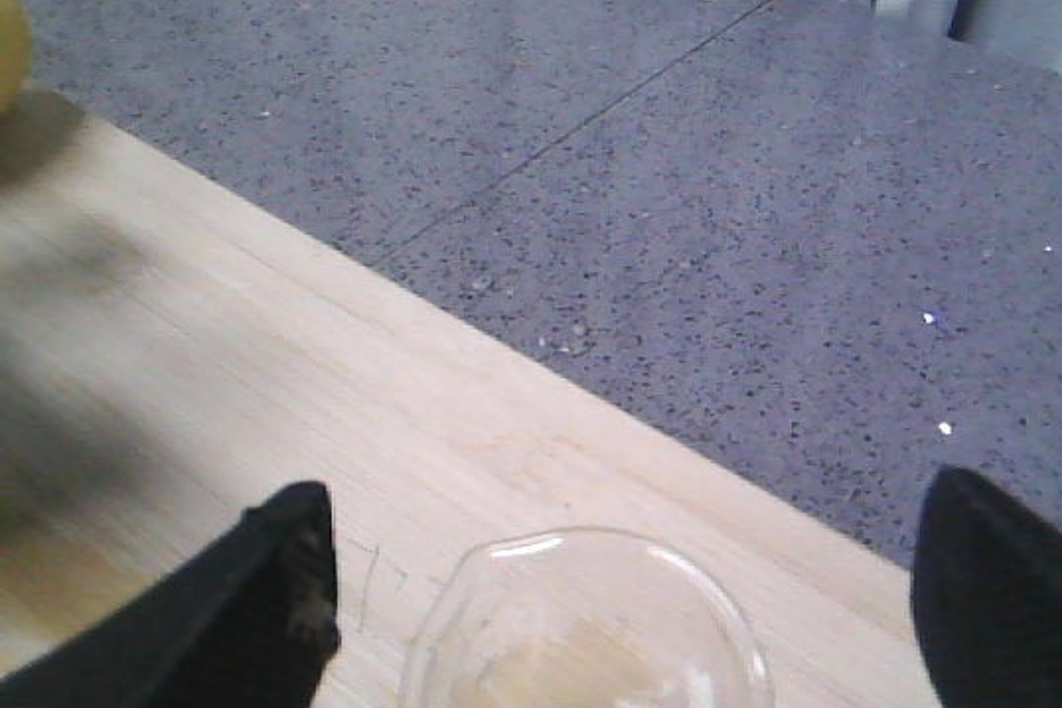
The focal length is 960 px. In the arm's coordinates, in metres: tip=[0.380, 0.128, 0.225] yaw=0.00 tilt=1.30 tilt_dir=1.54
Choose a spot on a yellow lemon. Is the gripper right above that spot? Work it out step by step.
Yellow lemon: pixel (14, 34)
Spot straight below the gripper: below the image
Error right in the image ≈ -0.182 m
Error up in the image ≈ 0.208 m
Image right, in the arm's axes = (cos(yaw), sin(yaw)) = (cos(0.00), sin(0.00)) = (1.000, 0.000)
Image up, in the arm's axes = (-sin(yaw), cos(yaw)) = (0.000, 1.000)
Move = error right · image right + error up · image up = -0.182 · (1.000, 0.000) + 0.208 · (0.000, 1.000) = (-0.182, 0.208) m
Goal = tip + move = (0.380, 0.128) + (-0.182, 0.208) = (0.198, 0.336) m
Distance to move = √((-0.182)² + 0.208²) = 0.276 m
Lined up (within 0.02 m)? 0.276 ≥ 0.02, so no
